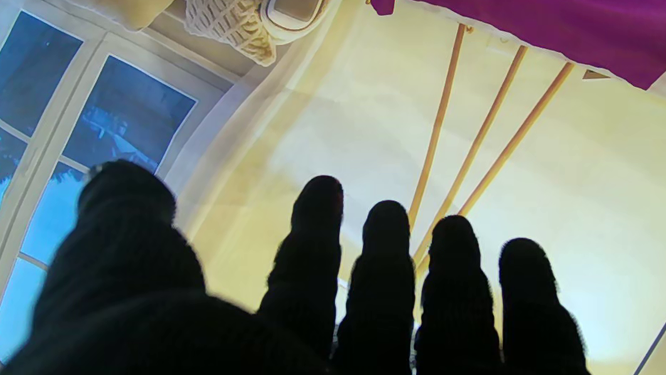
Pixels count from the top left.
For the surface at (375, 77) versus the surface at (139, 126), closer to the camera is the surface at (375, 77).
The surface at (480, 85) appears at a camera distance of 22.0 inches.
In camera coordinates, the surface at (523, 223) has a depth of 20.5 inches.
The image puts the surface at (17, 8) at a depth of 33.2 inches.
